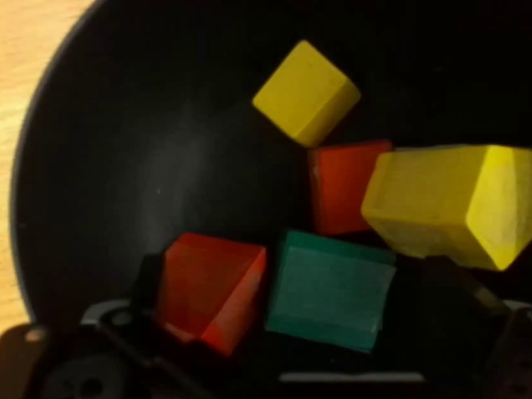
**Does the green block at x=332, y=292 stretch wider than 2 centimetres?
(A) Yes
(B) No**
A

**how far away is the smaller-looking yellow block at x=304, y=92 from the camera in this shot
(A) 4 centimetres
(B) 34 centimetres
(C) 8 centimetres
(D) 17 centimetres**
D

**Camera-to-red block at x=211, y=288 range?
(A) 16 centimetres
(B) 28 centimetres**
A

